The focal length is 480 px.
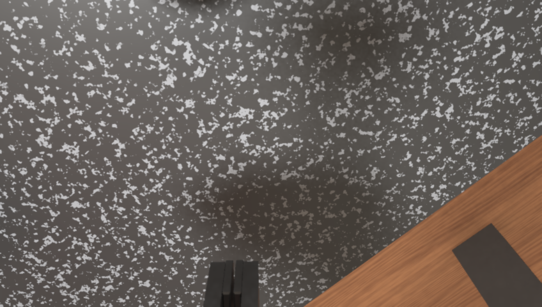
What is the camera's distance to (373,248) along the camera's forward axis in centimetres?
34.8

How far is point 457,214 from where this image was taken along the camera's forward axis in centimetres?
149.3

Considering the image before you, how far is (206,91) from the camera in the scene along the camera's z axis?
27.2cm

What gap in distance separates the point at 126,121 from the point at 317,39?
11.8 cm

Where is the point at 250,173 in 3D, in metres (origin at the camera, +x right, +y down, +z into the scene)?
(-0.013, 0.012, 0.303)

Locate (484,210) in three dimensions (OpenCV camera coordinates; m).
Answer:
(0.671, 0.180, 1.498)

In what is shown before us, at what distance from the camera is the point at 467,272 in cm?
147.3

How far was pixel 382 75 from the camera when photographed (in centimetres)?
28.0

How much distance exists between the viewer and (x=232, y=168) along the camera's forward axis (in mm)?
300

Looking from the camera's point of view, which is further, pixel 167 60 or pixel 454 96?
pixel 454 96

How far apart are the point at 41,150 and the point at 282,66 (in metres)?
0.15

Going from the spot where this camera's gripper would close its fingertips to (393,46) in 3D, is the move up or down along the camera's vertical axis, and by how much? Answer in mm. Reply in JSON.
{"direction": "up", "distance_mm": 103}

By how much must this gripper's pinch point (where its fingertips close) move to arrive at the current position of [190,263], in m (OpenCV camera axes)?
(-0.045, 0.035, 0.179)

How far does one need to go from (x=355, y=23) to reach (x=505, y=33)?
0.09 m

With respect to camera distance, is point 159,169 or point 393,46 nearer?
point 393,46

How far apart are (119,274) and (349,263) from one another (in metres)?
0.17

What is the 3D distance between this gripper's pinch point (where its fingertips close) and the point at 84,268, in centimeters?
20.9

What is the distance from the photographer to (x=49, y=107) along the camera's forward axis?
0.27m

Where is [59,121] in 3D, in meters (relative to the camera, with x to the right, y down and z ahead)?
(-0.120, -0.018, 0.271)

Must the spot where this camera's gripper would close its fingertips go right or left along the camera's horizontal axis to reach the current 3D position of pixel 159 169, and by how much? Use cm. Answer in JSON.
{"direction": "left", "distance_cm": 5.7}

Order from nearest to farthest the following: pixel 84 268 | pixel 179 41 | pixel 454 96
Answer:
pixel 179 41 < pixel 454 96 < pixel 84 268

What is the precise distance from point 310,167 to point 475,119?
0.357 feet

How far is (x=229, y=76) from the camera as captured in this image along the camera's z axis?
0.27m

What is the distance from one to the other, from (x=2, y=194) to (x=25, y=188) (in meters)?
0.01

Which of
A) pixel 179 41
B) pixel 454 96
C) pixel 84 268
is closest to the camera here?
pixel 179 41

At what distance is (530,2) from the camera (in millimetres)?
269

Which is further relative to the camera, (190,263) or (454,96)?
(190,263)
